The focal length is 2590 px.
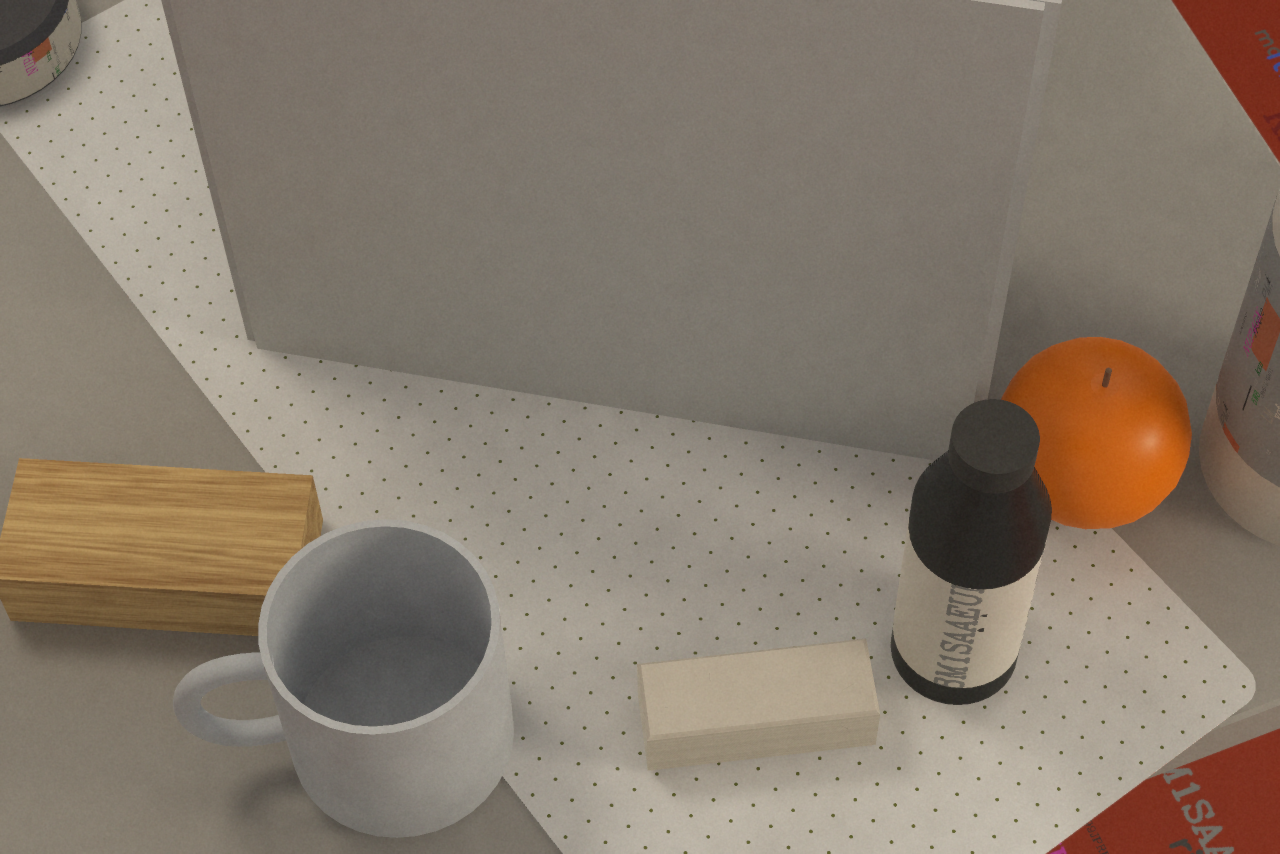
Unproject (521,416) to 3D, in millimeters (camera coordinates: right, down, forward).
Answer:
(-49, -4, 1072)

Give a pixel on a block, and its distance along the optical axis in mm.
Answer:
[150, 544], 1002 mm

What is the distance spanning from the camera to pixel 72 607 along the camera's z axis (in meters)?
1.011

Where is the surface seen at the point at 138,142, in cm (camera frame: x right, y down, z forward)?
(-22.3, -12.7, 115.1)

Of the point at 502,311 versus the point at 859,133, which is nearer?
the point at 859,133

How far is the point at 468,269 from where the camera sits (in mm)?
1009

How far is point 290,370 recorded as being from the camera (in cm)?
108.6

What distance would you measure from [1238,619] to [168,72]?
53.1cm

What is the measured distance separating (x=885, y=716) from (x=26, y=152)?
1.512 ft

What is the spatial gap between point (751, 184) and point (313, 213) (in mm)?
181

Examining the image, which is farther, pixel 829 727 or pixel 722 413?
pixel 722 413

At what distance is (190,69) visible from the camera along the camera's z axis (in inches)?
36.88

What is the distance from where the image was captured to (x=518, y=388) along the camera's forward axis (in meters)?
1.076

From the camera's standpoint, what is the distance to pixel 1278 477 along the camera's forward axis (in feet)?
3.280

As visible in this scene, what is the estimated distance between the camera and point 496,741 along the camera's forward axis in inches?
37.77

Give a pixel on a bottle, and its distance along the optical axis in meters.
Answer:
[972, 557], 0.905 meters

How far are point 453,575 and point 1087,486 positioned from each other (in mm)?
245

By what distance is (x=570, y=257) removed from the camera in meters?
0.988

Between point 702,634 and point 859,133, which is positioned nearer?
point 859,133
